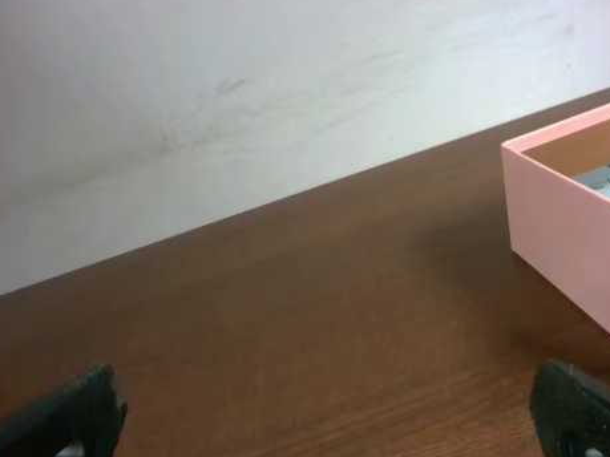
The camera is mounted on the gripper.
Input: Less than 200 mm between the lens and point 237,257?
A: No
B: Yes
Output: A
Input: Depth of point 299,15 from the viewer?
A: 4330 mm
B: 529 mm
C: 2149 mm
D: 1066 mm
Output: B
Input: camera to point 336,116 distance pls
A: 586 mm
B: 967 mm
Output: A
